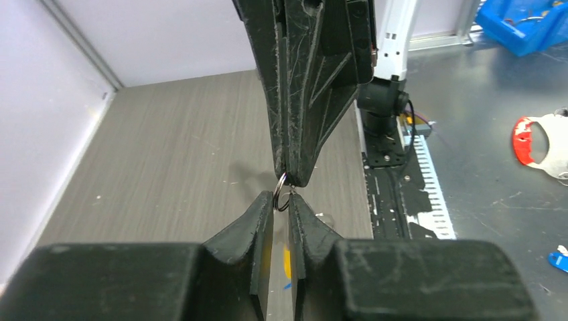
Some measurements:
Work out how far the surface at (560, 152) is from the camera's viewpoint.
The distance between the lens and the surface at (560, 152) is 50.7 centimetres.
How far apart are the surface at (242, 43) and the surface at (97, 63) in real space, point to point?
The surface at (242, 43) and the surface at (97, 63) are 44.3 centimetres apart.
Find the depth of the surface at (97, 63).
The surface at (97, 63) has a depth from the camera of 85.0 centimetres.
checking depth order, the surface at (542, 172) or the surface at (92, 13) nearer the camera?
Comparing how far the surface at (542, 172) and the surface at (92, 13) are from the camera, the nearer is the surface at (542, 172).
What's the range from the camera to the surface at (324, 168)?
The range from the camera to the surface at (324, 168) is 59.0 centimetres.
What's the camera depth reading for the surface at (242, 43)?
The camera sees the surface at (242, 43) at a depth of 79.2 centimetres.
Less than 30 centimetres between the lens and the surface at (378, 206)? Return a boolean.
false
